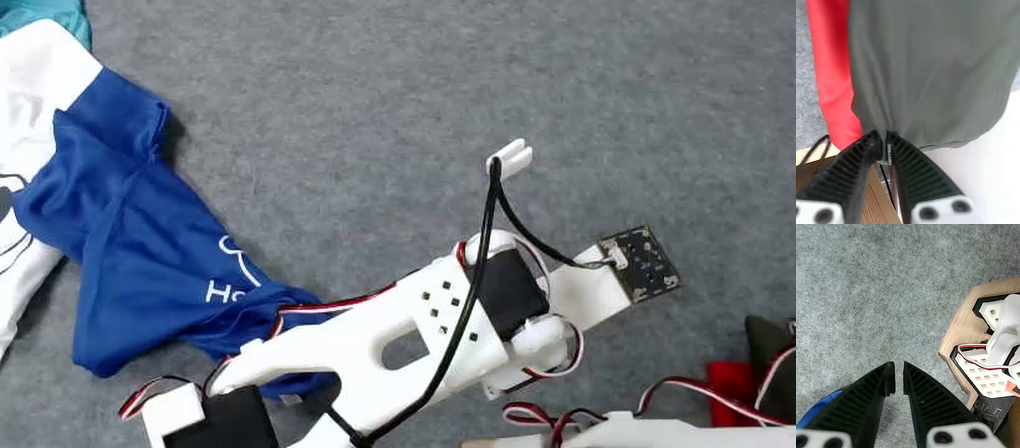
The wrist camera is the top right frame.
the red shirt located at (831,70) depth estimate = 14.4cm
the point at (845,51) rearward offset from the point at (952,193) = 5.8cm
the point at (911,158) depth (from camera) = 10.6cm
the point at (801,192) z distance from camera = 8.1cm
